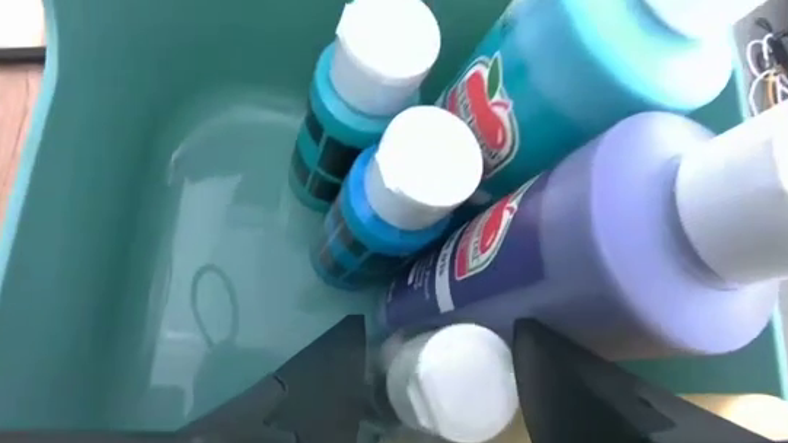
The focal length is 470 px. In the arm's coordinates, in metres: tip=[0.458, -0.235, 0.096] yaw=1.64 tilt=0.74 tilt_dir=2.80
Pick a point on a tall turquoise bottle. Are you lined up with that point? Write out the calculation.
Tall turquoise bottle: pixel (581, 63)
Spot straight below the gripper: (446, 345)
Gap right in the image ≈ 0.019 m
Gap up in the image ≈ 0.059 m
Image right, in the arm's axes = (cos(yaw), sin(yaw)) = (cos(1.64), sin(1.64)) = (-0.069, 0.998)
Image up, in the arm's axes = (-sin(yaw), cos(yaw)) = (-0.998, -0.069)
Move = gap right × image right + gap up × image up = 0.019 × (-0.069, 0.998) + 0.059 × (-0.998, -0.069) = (-0.060, 0.015) m
New position = tip + move = (0.458, -0.235) + (-0.060, 0.015) = (0.398, -0.220) m
Distance to move = √((-0.060)² + 0.015²) = 0.062 m
Lined up (within 0.02 m)? 0.062 ≥ 0.02, so no
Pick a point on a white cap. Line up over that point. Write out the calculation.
White cap: pixel (775, 179)
Spot straight below the gripper: (446, 345)
Gap right in the image ≈ 0.024 m
Gap up in the image ≈ 0.017 m
Image right, in the arm's axes = (cos(yaw), sin(yaw)) = (cos(1.64), sin(1.64)) = (-0.069, 0.998)
Image up, in the arm's axes = (-sin(yaw), cos(yaw)) = (-0.998, -0.069)
Move = gap right × image right + gap up × image up = 0.024 × (-0.069, 0.998) + 0.017 × (-0.998, -0.069) = (-0.019, 0.023) m
New position = tip + move = (0.458, -0.235) + (-0.019, 0.023) = (0.439, -0.212) m
Distance to move = √((-0.019)² + 0.023²) = 0.030 m
Already lined up (within 0.02 m)? 0.030 ≥ 0.02, so no
